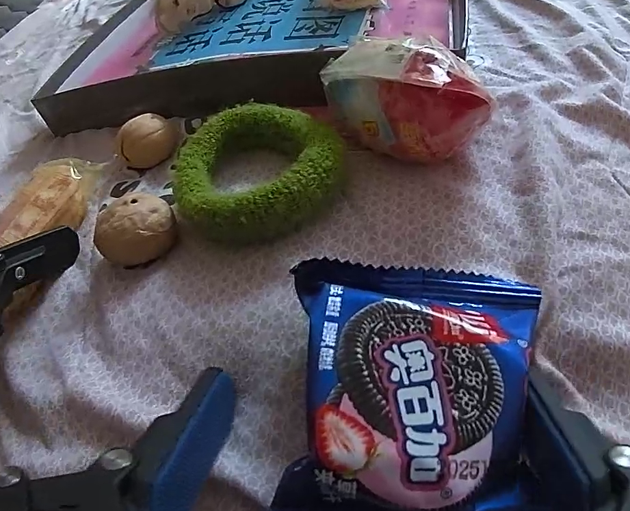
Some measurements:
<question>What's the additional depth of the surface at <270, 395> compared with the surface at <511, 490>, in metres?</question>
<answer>0.04</answer>
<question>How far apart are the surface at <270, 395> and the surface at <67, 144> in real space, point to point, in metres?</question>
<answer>0.24</answer>
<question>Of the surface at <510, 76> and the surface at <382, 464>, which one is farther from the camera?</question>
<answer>surface at <510, 76></answer>
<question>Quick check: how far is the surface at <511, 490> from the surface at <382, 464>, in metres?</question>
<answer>0.03</answer>
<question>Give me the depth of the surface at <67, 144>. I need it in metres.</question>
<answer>0.25</answer>
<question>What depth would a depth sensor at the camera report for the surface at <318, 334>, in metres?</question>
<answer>0.10</answer>
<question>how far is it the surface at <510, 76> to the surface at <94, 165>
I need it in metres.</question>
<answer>0.25</answer>
